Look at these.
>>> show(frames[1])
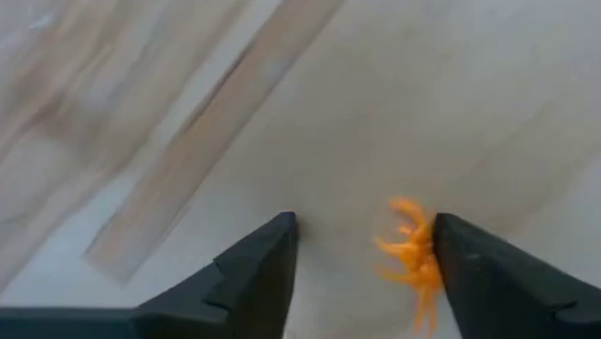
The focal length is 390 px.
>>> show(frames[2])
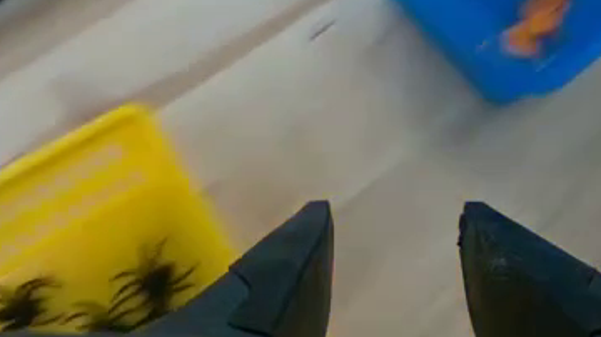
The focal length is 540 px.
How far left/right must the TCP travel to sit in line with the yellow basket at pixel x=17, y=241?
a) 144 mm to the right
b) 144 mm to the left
b)
